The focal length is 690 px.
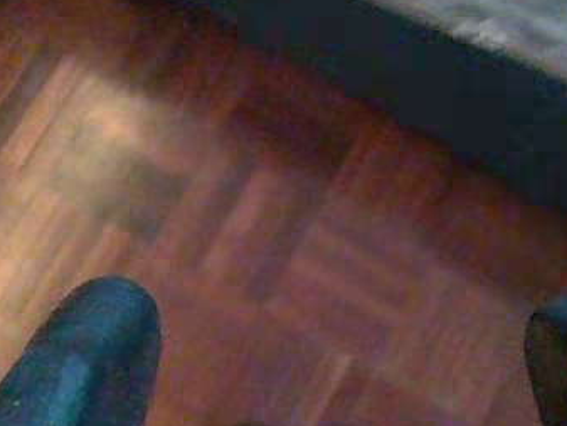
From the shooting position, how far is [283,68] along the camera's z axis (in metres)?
0.71

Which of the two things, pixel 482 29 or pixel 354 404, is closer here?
pixel 482 29

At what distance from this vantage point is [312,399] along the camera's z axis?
650 millimetres

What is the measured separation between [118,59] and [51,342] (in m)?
0.65

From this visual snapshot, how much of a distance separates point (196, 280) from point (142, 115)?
6.80 inches

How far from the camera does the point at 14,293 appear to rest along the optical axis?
0.63 m

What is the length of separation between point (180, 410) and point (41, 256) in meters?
0.20

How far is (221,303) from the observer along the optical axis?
2.160 feet

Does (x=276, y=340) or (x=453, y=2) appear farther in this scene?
(x=276, y=340)

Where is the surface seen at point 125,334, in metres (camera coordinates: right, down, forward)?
(-0.020, 0.015, 0.083)

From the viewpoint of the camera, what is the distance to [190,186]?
0.67 meters

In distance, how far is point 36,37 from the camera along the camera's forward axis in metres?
0.69

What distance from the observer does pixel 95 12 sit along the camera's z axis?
699mm

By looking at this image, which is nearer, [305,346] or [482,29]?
[482,29]

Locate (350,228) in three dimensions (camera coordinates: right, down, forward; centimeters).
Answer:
(6.8, 1.6, 68.6)

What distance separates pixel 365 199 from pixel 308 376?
0.19m

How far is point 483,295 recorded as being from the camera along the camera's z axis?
0.69m

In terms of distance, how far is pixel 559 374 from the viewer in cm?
9.1

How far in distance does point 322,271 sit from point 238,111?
18.0 cm

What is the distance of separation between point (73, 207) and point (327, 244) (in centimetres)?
25.0

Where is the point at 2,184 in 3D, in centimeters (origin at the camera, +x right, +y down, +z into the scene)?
(-26.8, -2.6, 65.3)
